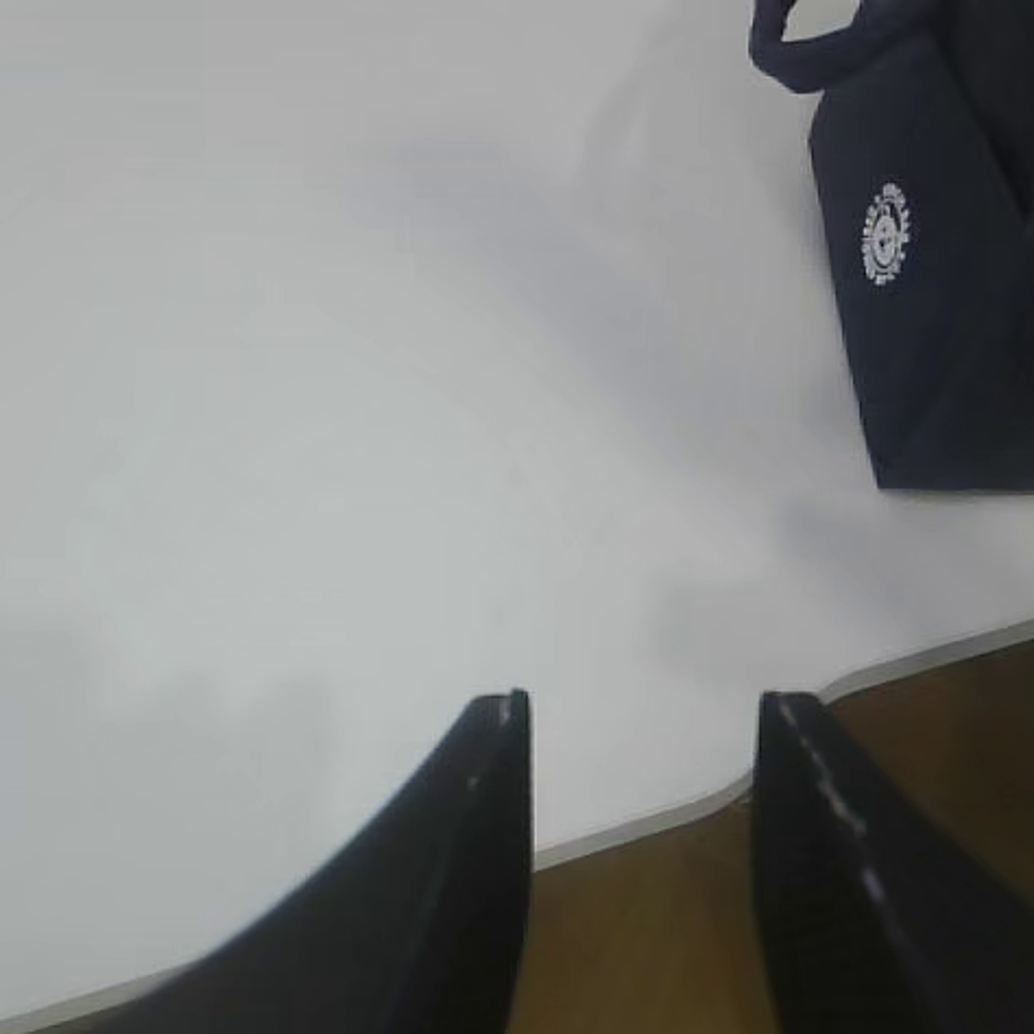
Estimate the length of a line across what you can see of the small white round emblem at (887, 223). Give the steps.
Real span ≈ 3.3 cm
Edges: (874, 284), (896, 186)
Span in pixels = √((896 - 874)² + (284 - 186)²) = 100 px
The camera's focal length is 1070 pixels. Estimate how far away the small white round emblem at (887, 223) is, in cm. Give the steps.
Depth = focal length × real span / span in pixels = 1070 × 3.3 / 100 = 35.3 cm
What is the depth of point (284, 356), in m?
0.425
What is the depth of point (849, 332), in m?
0.404
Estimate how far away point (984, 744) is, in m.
1.068
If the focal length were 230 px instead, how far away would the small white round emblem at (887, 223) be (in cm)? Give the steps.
Depth = focal length × real span / span in pixels = 230 × 3.3 / 100 = 7.6 cm
